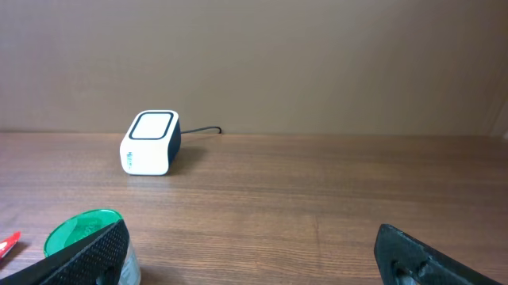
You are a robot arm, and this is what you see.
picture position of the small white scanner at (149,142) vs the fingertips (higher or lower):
higher
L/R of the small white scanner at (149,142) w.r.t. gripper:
left
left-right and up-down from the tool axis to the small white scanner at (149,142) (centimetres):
18.7 left, 12.4 down
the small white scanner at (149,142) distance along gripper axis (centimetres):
34.9
